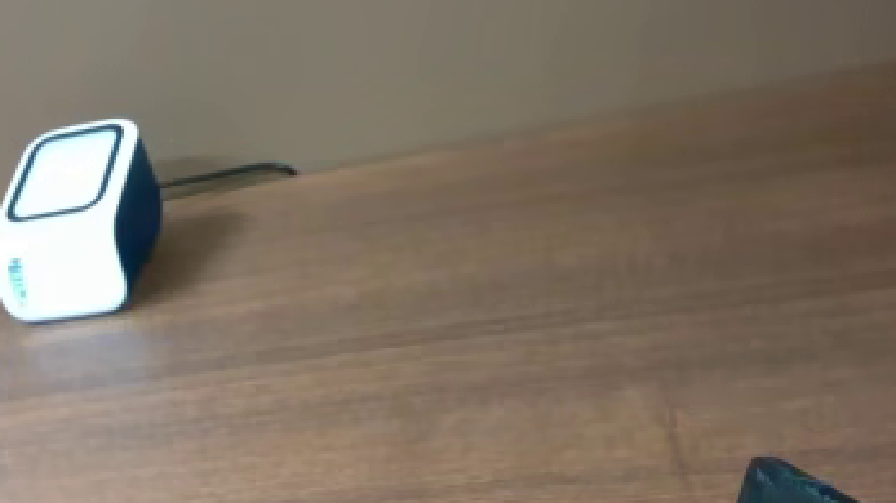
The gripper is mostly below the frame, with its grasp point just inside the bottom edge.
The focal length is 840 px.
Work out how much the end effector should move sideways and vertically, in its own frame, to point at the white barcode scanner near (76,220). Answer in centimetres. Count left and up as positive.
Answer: +15.9, -16.0
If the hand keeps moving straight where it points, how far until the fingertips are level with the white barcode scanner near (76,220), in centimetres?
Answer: 38.6
